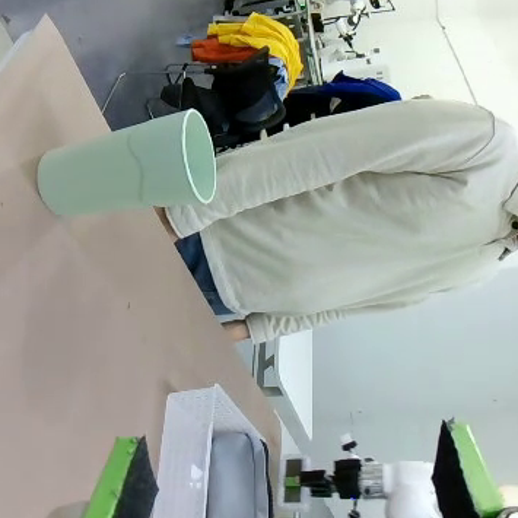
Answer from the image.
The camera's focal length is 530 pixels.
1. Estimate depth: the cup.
443 millimetres
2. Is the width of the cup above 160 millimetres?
no
